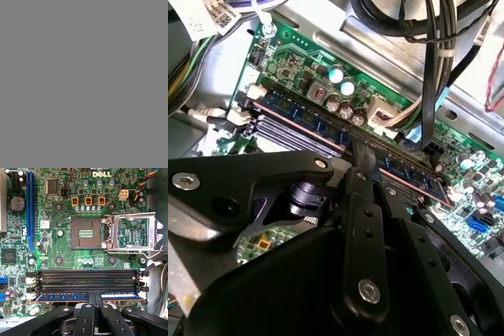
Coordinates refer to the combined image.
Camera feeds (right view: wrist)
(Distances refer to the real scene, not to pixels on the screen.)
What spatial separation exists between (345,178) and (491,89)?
127 mm

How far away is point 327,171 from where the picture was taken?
0.115 metres

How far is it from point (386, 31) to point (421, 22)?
2.0 centimetres

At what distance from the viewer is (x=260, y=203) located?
0.310 ft

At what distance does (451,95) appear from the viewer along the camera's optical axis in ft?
0.598

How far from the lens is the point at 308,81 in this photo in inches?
6.58

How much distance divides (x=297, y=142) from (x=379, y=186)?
63mm

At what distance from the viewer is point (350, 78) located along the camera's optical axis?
0.536 feet

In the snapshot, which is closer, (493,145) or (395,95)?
(395,95)

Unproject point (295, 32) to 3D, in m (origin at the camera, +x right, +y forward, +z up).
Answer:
(-0.022, 0.154, 0.075)

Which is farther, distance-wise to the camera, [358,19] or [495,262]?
[495,262]

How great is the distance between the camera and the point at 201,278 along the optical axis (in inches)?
2.39

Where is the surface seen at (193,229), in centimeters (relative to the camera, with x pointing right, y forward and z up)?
(-3.3, 6.4, -1.4)

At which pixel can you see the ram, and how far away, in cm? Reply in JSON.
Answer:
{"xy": [333, 126], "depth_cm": 17.4}

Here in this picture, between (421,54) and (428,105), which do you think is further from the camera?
(421,54)

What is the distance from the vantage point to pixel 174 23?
16.2cm

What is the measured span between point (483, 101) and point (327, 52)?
0.110 meters

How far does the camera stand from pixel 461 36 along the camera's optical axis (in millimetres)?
164
